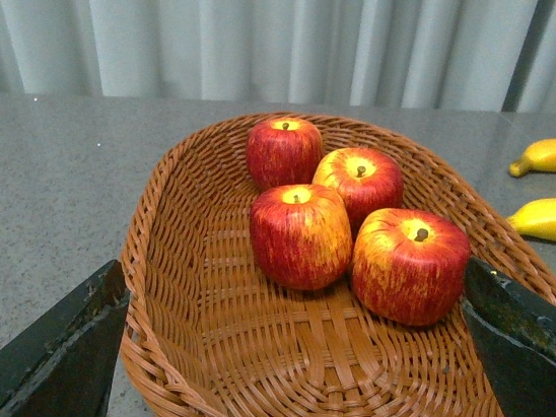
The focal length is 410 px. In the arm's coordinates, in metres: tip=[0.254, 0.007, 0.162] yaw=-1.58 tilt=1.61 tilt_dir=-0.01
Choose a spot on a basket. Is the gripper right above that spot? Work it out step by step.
Basket: at (220, 343)
Spot straight below the gripper: below the image
Offset right in the image ~ -0.024 m
Offset up in the image ~ 0.089 m
Image right, in the arm's axes = (cos(yaw), sin(yaw)) = (cos(-1.58), sin(-1.58)) = (-0.009, -1.000)
Image up, in the arm's axes = (-sin(yaw), cos(yaw)) = (1.000, -0.009)
Move = offset right * image right + offset up * image up = -0.024 * (-0.009, -1.000) + 0.089 * (1.000, -0.009) = (0.089, 0.023) m
Target = tip + move = (0.254, 0.007) + (0.089, 0.023) = (0.343, 0.030) m
Length of the move = sqrt(0.089**2 + 0.023**2) = 0.092 m
Lined up (within 0.02 m)? 0.092 >= 0.02, so no
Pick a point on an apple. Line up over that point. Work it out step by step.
Apple: at (301, 236)
Spot straight below the gripper: below the image
Offset right in the image ~ 0.025 m
Offset up in the image ~ 0.122 m
Image right, in the arm's axes = (cos(yaw), sin(yaw)) = (cos(-1.58), sin(-1.58)) = (-0.009, -1.000)
Image up, in the arm's axes = (-sin(yaw), cos(yaw)) = (1.000, -0.009)
Move = offset right * image right + offset up * image up = 0.025 * (-0.009, -1.000) + 0.122 * (1.000, -0.009) = (0.122, -0.026) m
Target = tip + move = (0.254, 0.007) + (0.122, -0.026) = (0.376, -0.019) m
Length of the move = sqrt(0.122**2 + (-0.026)**2) = 0.125 m
Lined up already (within 0.02 m)? 0.125 >= 0.02, so no
